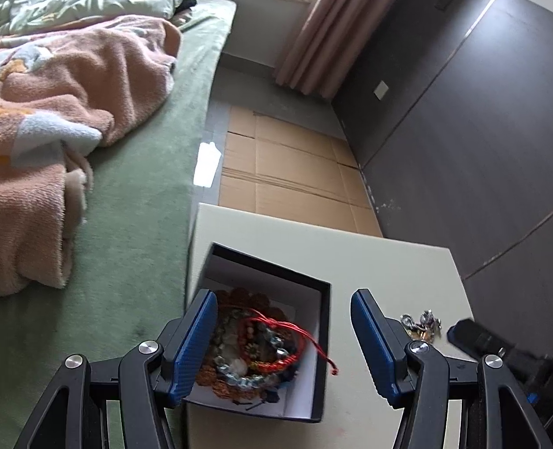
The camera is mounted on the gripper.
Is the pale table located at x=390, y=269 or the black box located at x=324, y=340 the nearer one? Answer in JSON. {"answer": "black box"}
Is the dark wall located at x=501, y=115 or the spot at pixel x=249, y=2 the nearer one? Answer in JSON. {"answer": "dark wall located at x=501, y=115"}
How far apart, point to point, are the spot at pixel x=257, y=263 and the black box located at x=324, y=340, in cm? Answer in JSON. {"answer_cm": 7.9}
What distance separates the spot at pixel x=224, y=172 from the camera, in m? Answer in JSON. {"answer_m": 0.959}
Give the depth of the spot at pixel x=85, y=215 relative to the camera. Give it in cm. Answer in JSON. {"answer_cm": 21.8}
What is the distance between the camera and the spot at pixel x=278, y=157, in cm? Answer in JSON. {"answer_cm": 112.4}
